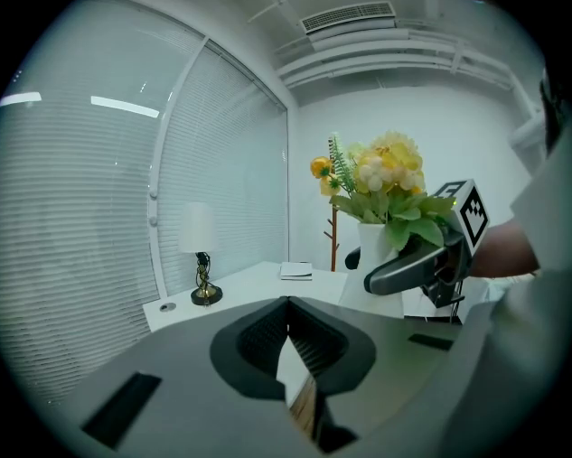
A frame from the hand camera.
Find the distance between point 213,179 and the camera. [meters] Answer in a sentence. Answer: From where the picture was taken, point 213,179 is about 0.618 metres away.
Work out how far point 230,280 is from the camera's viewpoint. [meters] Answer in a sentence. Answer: Measured from the camera, point 230,280 is 0.624 metres away.
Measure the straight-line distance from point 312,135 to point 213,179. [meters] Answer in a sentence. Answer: Point 312,135 and point 213,179 sit about 1.292 metres from each other.
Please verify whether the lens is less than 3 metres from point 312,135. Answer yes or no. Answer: yes
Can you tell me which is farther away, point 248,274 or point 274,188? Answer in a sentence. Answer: In terms of distance to the camera, between point 248,274 and point 274,188 the larger belongs to point 274,188.
